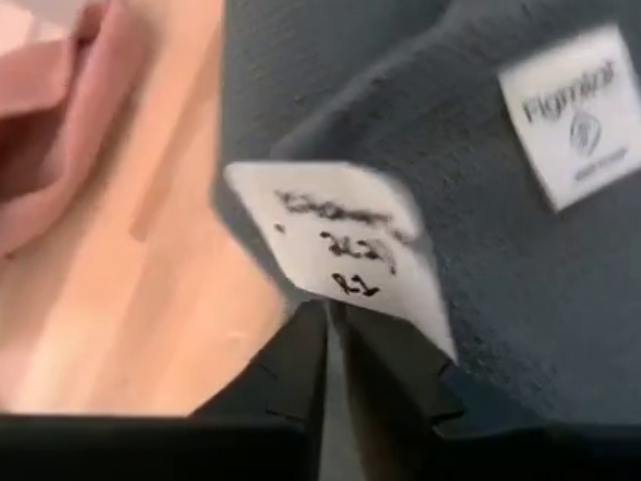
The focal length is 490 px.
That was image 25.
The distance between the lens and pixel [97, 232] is twenty-six centimetres.
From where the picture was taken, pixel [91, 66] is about twenty-five centimetres away.
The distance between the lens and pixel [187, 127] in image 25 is twenty-five centimetres.
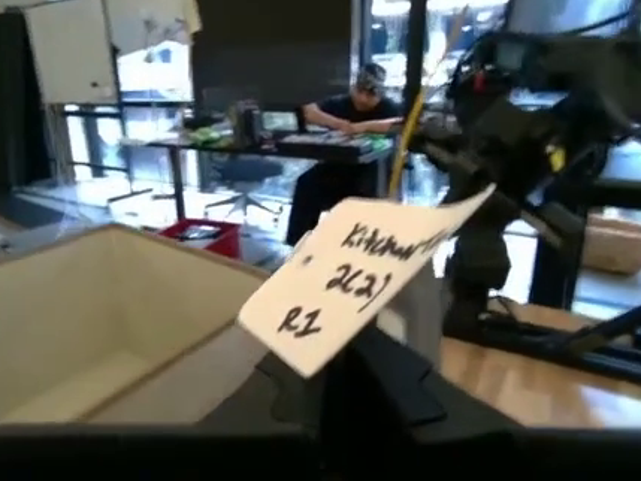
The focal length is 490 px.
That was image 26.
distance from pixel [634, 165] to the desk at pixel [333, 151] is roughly one hundred thirty-nine centimetres
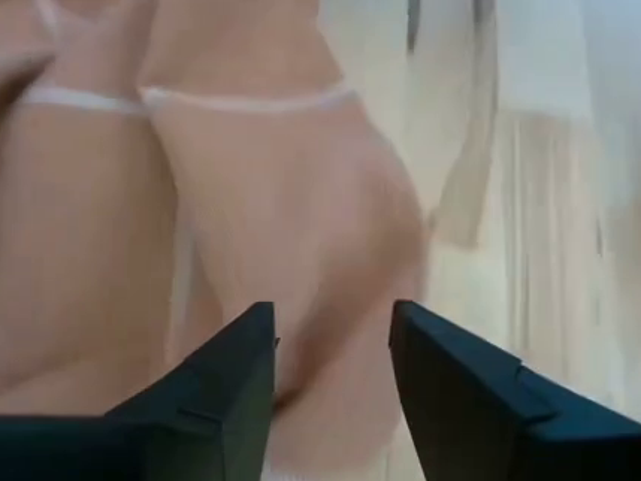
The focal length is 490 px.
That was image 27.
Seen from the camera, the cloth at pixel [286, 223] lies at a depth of seventeen centimetres.
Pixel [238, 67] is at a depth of nineteen centimetres.
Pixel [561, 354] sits twenty centimetres from the camera.
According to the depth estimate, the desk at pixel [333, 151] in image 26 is two hundred thirty-two centimetres from the camera.
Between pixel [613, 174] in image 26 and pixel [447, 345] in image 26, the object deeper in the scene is pixel [613, 174] in image 26.
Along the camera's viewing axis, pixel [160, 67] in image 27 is eighteen centimetres out.
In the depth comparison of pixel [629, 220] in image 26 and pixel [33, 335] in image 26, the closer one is pixel [33, 335] in image 26.
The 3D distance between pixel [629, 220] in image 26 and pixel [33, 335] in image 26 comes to three hundred twenty-nine centimetres.
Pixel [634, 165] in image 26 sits one hundred eleven centimetres from the camera.
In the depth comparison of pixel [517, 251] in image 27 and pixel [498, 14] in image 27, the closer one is pixel [517, 251] in image 27.
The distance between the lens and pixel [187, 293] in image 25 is twenty-four centimetres.
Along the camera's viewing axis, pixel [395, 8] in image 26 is three hundred thirty-three centimetres out.
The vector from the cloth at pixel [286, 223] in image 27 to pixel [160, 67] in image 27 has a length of eight centimetres.
